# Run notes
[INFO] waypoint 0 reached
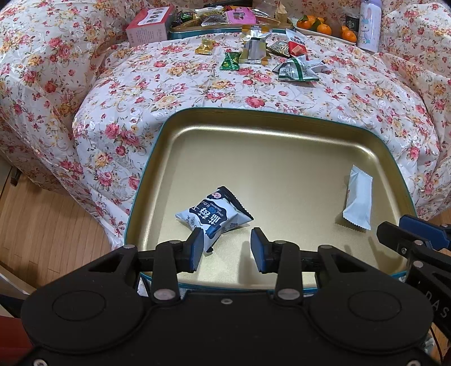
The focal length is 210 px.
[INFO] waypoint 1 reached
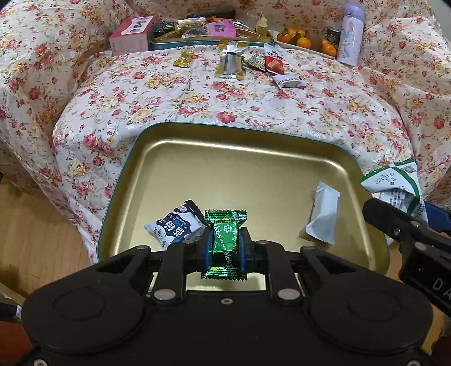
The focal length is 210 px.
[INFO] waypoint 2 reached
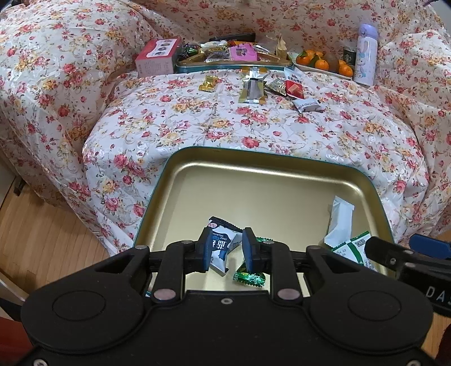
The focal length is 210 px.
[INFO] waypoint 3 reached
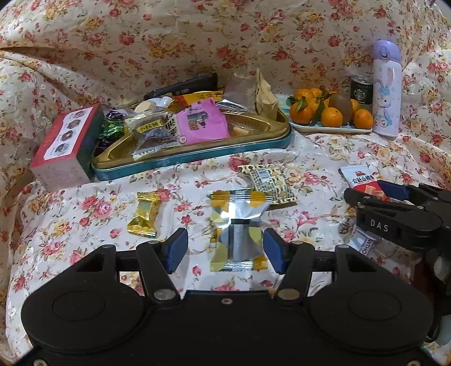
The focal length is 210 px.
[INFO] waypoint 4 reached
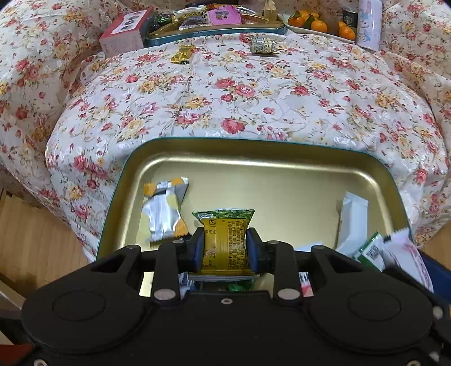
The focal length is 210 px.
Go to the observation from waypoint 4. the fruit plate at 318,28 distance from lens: 354 millimetres.
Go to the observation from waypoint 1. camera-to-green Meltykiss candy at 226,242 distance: 134 millimetres.
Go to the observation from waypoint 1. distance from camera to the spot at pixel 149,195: 242 millimetres.
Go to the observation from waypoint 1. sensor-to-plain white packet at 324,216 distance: 222 millimetres.
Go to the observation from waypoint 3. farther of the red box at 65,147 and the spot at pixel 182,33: The spot at pixel 182,33.
